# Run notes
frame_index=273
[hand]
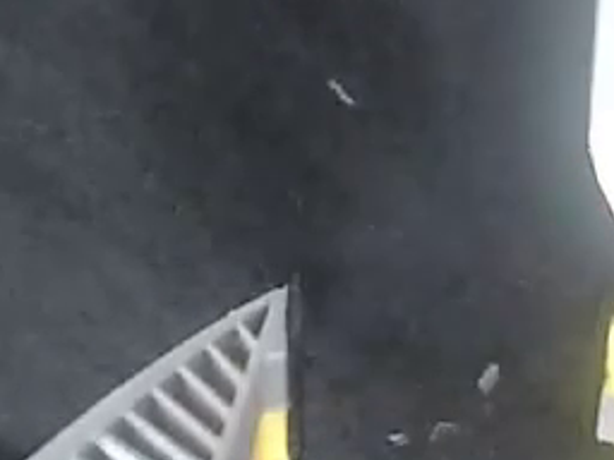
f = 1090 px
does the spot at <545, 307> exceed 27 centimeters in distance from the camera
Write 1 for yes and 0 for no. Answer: 0
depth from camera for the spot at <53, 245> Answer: 13.2 centimeters, roughly.
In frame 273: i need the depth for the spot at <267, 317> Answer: The depth is 12.2 centimeters.
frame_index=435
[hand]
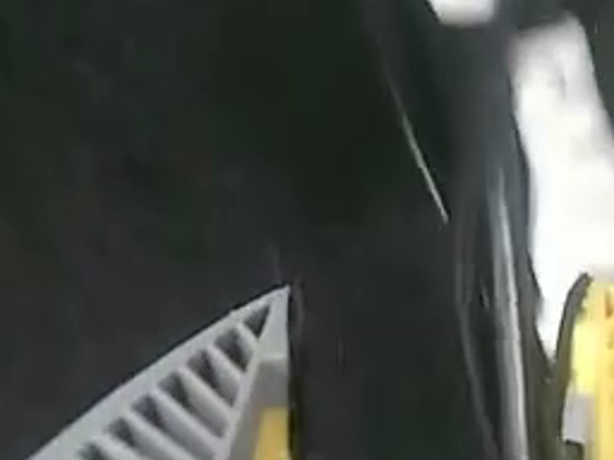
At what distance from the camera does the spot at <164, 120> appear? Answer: Depth: 13.6 centimeters.
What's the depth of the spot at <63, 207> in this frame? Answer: Around 14.3 centimeters.
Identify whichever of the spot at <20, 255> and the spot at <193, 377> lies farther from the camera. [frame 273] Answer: The spot at <20, 255>, I'd say.
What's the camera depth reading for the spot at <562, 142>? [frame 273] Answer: Looks like 12.1 centimeters.
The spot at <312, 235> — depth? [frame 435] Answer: Its depth is about 14.1 centimeters.
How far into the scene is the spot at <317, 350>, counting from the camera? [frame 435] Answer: Somewhere near 14.9 centimeters.
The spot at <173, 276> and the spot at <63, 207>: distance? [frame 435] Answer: roughly 1.7 centimeters
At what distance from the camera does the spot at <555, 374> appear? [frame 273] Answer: About 13.4 centimeters from the camera.
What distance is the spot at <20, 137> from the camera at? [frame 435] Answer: Looks like 13.9 centimeters.
